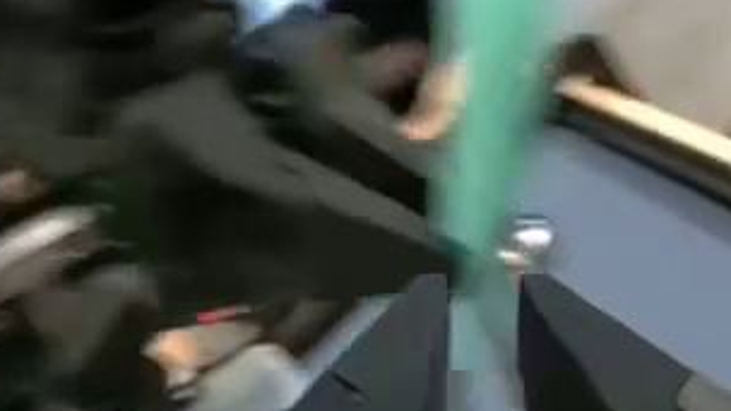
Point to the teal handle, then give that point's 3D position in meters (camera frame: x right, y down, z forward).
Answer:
(498,42), at (0.022, -0.027, 0.126)

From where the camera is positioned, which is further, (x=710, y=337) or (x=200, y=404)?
(x=200, y=404)

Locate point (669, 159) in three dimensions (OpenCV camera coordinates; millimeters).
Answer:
(194, -29, 483)

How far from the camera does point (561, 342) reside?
3.29 inches

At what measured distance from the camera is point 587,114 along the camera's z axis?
1.837 ft

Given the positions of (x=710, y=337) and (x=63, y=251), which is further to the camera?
(x=710, y=337)

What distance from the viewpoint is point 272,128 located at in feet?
0.692

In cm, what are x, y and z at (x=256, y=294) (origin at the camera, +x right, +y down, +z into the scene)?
(-2.5, 2.1, 18.9)

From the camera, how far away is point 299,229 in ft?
0.563

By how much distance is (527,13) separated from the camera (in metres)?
0.124

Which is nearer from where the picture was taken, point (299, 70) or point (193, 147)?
point (193, 147)

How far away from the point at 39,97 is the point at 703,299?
34.7 cm

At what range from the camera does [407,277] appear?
164 mm

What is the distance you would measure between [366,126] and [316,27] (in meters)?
0.037

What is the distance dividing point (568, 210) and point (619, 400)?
0.473 meters

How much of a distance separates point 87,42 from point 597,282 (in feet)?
1.167

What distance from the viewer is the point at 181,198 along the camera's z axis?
0.585 feet

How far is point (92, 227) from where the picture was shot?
184 mm
